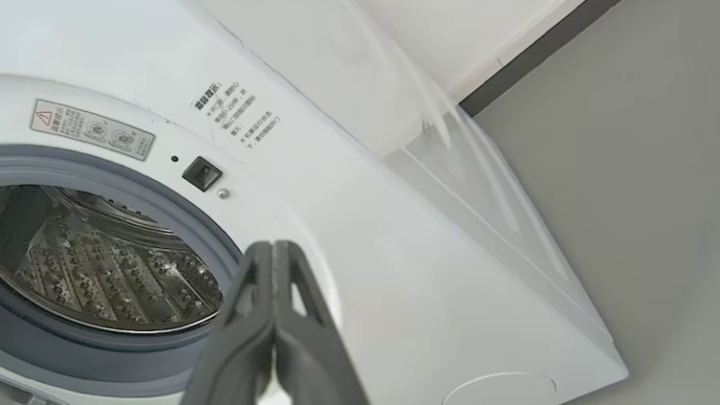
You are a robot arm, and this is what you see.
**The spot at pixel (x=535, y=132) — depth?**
33.7 in.

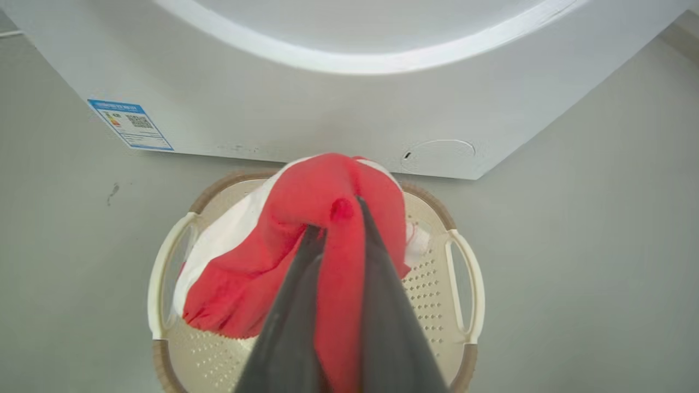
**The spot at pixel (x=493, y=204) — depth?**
20.5 in.

